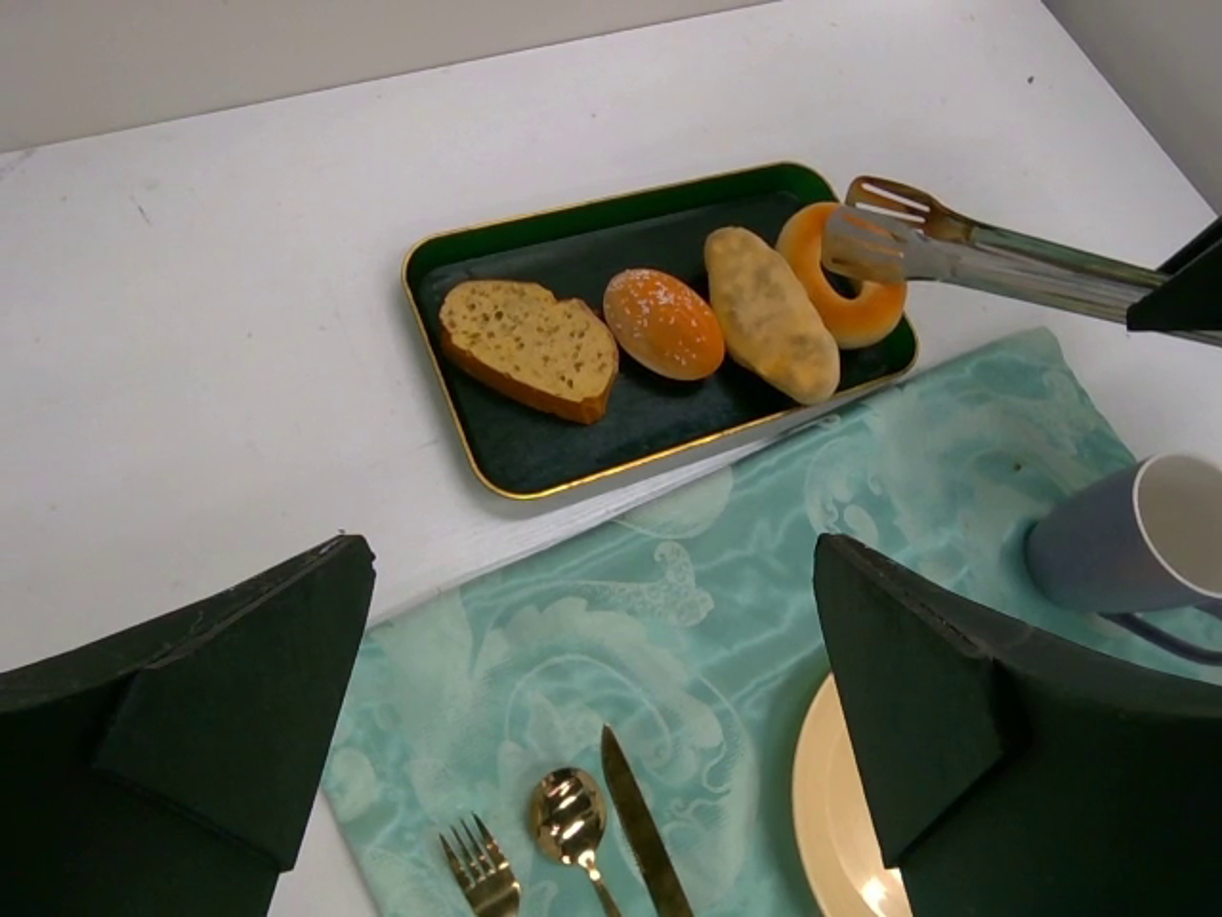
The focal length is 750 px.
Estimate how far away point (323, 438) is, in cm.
42.2
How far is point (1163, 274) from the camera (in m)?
0.405
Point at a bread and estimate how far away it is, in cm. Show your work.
Location: (531, 344)
Endpoints: (442, 312), (615, 376)
Apparent span = sqrt((615 - 442)^2 + (376 - 312)^2) = 184 px
True span: about 10.9 cm
Depth = focal length * true span / apparent span = 750 * 10.9 / 184 = 44.4 cm
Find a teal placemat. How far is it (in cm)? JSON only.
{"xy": [669, 625], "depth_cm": 41.9}
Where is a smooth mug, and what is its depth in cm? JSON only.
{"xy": [1131, 545], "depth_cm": 39.4}
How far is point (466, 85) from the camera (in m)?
0.532
